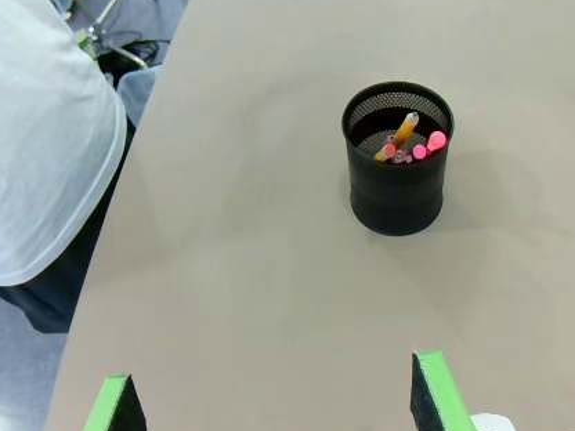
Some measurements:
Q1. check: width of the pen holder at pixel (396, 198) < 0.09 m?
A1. Yes.

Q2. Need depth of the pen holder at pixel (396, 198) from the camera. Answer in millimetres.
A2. Roughly 370 mm.

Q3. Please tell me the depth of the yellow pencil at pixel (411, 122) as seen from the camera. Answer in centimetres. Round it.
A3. Roughly 36 cm.

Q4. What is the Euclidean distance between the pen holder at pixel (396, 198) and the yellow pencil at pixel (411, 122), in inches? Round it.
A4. Roughly 2 in.

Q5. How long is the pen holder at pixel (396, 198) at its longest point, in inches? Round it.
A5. Roughly 5 in.

